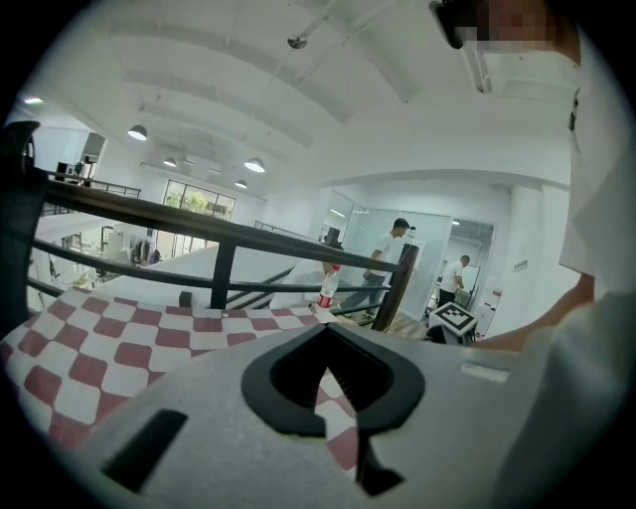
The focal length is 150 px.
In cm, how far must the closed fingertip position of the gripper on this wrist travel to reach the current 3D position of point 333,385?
34.2

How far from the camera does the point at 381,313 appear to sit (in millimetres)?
1536

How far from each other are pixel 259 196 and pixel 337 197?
3304 millimetres

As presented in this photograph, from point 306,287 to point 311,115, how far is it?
392.0 cm

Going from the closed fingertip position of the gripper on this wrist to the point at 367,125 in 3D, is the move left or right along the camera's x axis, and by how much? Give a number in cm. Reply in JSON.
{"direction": "right", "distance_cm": 83.5}

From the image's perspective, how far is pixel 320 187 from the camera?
3.379 meters

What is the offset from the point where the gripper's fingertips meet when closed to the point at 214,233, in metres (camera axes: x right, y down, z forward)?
(-0.381, -0.123, 0.341)

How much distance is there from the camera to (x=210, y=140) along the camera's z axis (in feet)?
11.835

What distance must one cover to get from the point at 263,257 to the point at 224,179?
505.1 centimetres

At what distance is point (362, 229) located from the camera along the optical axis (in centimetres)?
467.5

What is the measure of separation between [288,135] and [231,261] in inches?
174.80

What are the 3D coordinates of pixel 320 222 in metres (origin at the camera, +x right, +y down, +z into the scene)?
(-0.053, -0.796, 3.773)

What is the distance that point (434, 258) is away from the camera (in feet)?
9.785

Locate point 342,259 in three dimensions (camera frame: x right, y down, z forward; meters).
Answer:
(0.114, 0.038, 0.861)

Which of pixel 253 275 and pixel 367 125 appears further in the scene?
pixel 367 125

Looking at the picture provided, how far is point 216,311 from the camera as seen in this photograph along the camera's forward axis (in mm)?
428

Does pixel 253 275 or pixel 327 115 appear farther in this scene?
pixel 327 115

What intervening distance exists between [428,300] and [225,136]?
282.54 inches

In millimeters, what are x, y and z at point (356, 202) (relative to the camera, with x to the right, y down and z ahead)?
(1030, -1567, 4415)

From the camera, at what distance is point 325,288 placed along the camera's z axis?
664 mm

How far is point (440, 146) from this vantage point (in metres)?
1.331

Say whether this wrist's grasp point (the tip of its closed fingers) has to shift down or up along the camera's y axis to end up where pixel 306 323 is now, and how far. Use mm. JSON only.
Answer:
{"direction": "down", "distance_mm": 223}

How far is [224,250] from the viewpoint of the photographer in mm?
493

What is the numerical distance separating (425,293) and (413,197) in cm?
247.1

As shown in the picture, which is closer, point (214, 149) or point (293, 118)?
point (293, 118)

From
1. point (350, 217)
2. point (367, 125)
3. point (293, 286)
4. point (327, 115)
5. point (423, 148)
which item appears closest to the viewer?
point (293, 286)

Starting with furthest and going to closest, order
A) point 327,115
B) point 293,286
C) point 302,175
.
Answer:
point 302,175
point 327,115
point 293,286
